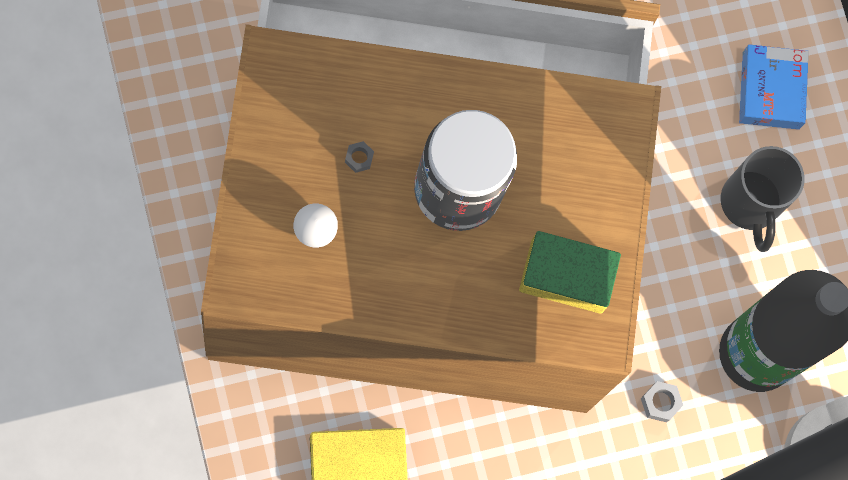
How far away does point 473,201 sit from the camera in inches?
76.09

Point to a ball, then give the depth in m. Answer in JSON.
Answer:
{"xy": [315, 225], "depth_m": 1.997}

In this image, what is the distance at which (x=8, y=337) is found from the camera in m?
3.097

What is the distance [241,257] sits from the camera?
6.649 feet

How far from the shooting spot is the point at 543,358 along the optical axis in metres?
2.029

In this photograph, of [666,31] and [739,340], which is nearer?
[739,340]

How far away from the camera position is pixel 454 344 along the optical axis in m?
2.025

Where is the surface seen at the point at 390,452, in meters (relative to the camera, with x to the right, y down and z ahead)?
(-0.036, 0.226, 2.221)

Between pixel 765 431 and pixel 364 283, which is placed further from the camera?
pixel 765 431

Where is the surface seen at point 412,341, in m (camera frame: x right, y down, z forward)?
(-0.011, 0.098, 2.022)

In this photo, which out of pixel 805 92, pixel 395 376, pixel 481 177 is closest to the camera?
pixel 481 177

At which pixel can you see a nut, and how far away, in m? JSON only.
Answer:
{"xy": [362, 148], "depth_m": 2.050}

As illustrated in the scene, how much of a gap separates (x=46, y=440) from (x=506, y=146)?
135.8cm

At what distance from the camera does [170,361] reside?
3109 mm

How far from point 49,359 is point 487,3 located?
1.215 metres

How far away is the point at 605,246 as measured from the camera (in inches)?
81.08

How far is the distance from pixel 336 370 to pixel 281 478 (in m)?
0.132

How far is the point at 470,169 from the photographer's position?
1.919 metres
